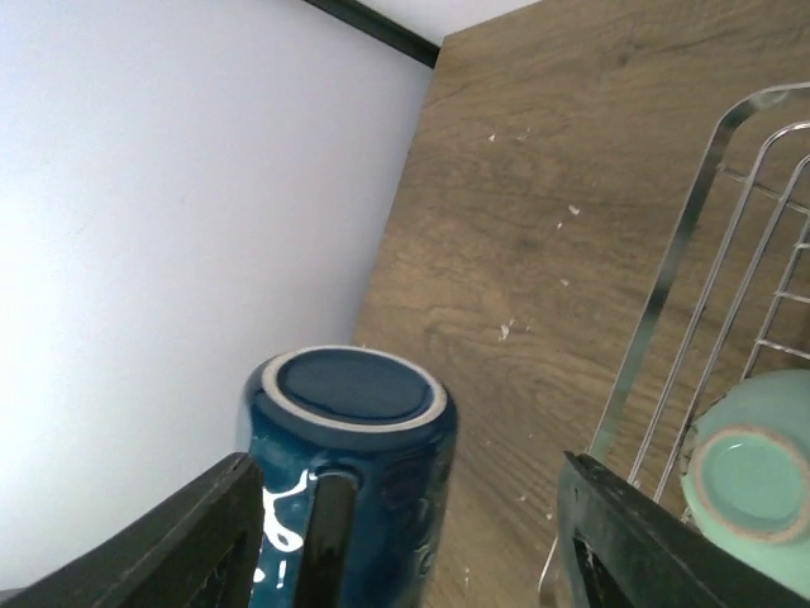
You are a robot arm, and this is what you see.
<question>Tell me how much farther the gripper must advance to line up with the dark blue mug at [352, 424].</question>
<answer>61 millimeters.</answer>
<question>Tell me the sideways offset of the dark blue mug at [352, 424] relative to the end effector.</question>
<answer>Left by 19 millimeters.</answer>
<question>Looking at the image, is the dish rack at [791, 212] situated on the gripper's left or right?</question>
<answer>Right.</answer>
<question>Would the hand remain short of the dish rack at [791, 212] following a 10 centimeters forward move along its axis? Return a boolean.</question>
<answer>True</answer>
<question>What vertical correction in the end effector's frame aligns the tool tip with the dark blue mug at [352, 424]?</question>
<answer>Down by 35 millimeters.</answer>
